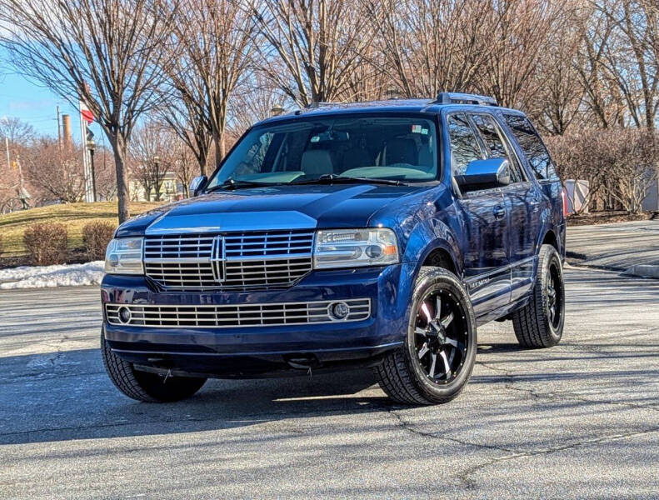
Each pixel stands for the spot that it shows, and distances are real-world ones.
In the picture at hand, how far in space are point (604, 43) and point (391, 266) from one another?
122 feet

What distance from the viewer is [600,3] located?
123 ft

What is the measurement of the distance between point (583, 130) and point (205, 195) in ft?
86.6

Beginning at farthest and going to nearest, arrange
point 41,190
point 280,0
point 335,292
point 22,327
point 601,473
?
point 41,190, point 280,0, point 22,327, point 335,292, point 601,473

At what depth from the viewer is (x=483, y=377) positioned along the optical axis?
22.1ft

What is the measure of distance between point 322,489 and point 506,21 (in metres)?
21.3

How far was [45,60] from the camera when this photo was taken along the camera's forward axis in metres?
19.6

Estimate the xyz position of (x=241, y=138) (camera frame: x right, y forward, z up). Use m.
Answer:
(-0.70, 7.40, 0.89)

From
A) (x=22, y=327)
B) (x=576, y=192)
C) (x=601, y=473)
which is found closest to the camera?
(x=601, y=473)

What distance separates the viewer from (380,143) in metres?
6.67

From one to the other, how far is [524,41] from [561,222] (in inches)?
711

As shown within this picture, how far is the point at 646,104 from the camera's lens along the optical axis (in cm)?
3997

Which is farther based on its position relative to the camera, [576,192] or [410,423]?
[576,192]

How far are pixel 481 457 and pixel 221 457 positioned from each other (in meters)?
1.33

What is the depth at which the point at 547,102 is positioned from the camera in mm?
40719

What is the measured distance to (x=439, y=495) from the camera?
4.06m

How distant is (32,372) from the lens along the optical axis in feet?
26.0

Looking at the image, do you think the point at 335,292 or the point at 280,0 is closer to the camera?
the point at 335,292

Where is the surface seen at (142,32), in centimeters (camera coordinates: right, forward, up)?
(-392, 1955, 458)

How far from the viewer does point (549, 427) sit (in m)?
5.20

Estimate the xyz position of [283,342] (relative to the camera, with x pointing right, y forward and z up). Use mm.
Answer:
(-259, 5266, -526)

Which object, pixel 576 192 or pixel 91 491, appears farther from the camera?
pixel 576 192

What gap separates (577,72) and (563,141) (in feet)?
46.2
